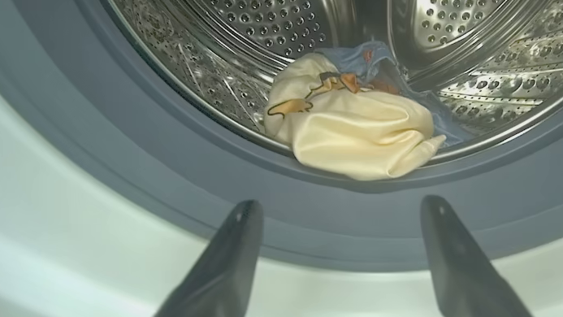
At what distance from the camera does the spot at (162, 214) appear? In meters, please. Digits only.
0.194
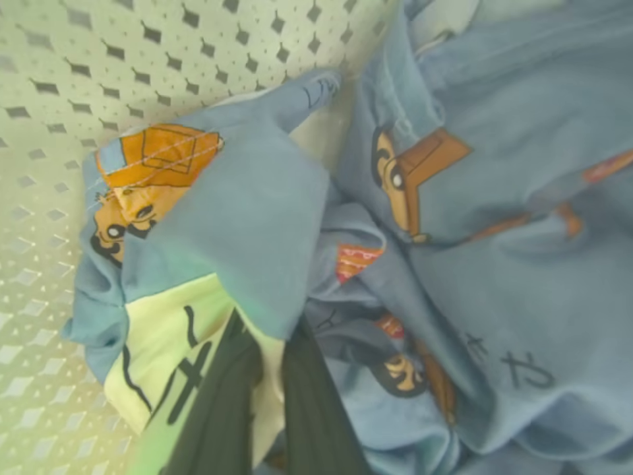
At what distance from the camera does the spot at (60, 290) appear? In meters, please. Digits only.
0.134
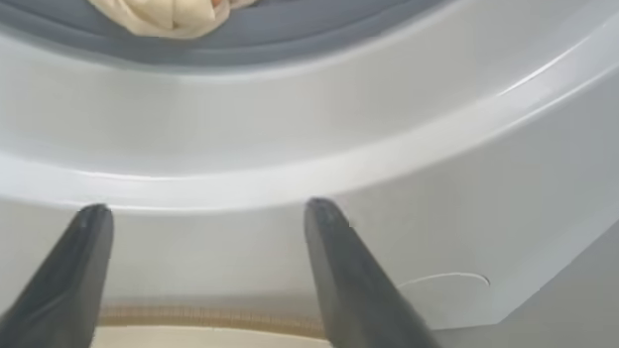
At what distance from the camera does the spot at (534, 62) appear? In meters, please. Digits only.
0.246
